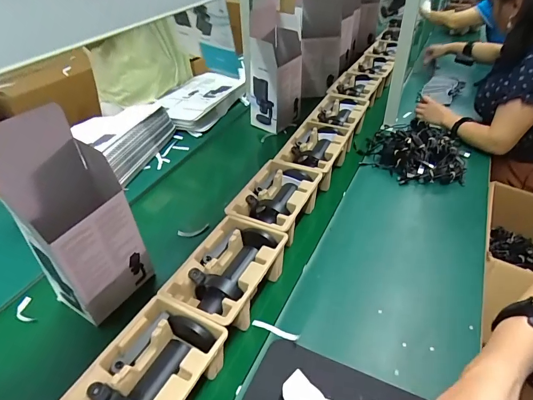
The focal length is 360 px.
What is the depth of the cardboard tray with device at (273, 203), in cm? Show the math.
Endpoints: (322, 176), (286, 244)
True size ≈ 18.1 cm
Apparent size = √((322 - 286)² + (244 - 176)²) = 77 px
Depth = focal length · true size / apparent size = 360 · 18.1 / 77 = 84.6 cm
